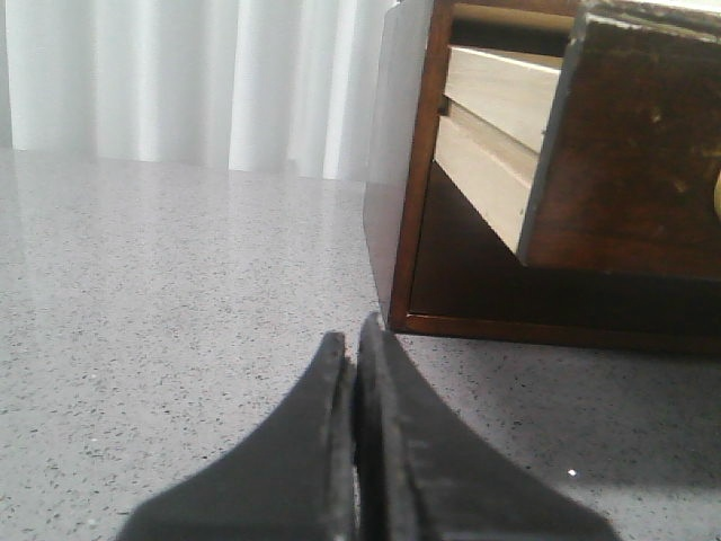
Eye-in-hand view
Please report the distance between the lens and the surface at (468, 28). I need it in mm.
310 millimeters
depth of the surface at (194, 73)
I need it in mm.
714 millimeters
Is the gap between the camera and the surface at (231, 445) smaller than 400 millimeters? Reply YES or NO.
YES
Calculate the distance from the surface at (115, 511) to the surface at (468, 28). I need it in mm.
285 millimeters
